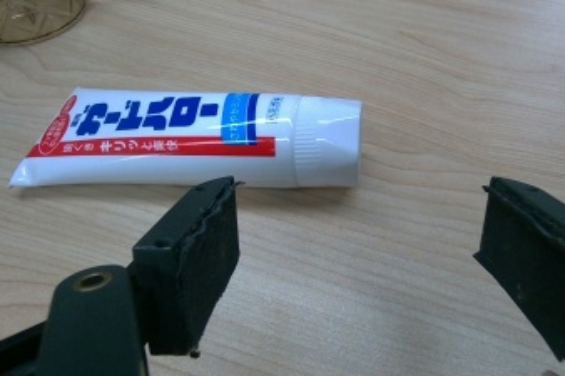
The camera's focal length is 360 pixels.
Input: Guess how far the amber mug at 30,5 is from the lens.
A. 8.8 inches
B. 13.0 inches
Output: A.
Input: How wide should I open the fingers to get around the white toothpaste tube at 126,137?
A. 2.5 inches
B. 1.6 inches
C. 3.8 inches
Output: B.
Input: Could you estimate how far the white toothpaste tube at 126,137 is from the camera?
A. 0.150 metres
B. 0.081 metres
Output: A.
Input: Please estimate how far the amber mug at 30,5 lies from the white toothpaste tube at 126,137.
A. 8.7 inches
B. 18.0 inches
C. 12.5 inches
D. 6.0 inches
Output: D.
